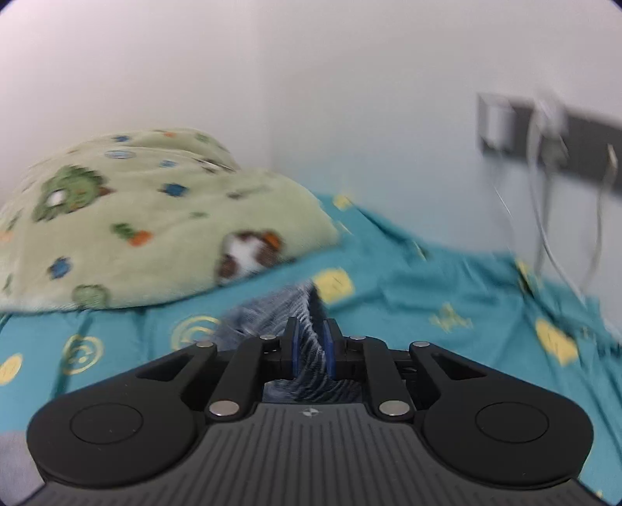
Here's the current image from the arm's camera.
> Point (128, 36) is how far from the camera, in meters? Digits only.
0.670
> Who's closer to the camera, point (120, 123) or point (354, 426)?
point (354, 426)
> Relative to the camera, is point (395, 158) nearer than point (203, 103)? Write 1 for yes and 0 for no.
1
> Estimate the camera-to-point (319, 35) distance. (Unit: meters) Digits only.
0.579
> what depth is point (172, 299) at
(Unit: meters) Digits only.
0.377
